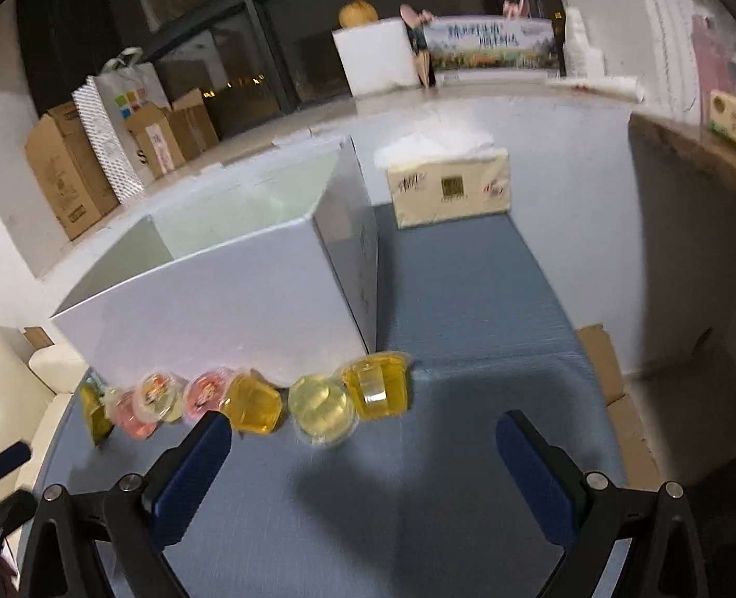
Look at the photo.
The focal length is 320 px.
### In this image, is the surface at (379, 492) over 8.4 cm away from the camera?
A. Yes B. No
A.

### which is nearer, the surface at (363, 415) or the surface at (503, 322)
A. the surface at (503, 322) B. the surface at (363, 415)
B.

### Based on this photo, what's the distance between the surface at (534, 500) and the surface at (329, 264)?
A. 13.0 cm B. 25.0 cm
A.

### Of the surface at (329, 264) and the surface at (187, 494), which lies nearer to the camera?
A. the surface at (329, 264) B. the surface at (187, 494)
B.

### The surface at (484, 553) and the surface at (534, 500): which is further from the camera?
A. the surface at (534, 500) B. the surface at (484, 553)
B.

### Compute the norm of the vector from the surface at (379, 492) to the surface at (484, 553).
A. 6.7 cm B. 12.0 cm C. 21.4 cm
A.

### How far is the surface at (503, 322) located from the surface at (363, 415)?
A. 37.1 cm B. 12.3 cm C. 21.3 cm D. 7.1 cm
B.

